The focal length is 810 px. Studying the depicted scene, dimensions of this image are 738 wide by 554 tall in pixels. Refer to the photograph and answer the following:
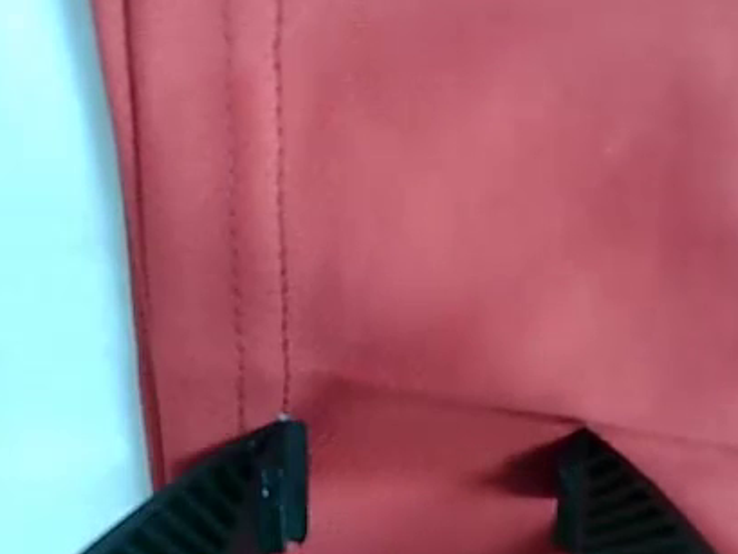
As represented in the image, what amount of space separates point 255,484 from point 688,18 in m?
0.082

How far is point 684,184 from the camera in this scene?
0.112 meters

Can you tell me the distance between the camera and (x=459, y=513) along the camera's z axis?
12.5 centimetres

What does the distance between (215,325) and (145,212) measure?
0.018 m

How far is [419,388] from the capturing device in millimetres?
118

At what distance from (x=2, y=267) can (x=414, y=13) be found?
0.065 m

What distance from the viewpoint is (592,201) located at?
4.44 inches

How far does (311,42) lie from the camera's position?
10.5cm

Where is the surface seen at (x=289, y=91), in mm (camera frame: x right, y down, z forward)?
(-10, -24, 105)

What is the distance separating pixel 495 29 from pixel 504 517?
7.1 cm

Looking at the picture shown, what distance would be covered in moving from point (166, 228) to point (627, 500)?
7.0 centimetres

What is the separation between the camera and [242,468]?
0.372ft

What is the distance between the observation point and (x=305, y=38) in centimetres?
10.4

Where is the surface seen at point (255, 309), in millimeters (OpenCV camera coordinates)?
(-16, 4, 112)

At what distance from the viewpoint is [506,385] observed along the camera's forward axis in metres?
0.117

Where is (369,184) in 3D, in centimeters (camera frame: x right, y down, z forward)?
(0.0, -1.2, 11.0)

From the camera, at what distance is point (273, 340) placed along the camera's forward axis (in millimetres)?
113

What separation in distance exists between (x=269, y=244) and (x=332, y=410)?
27mm
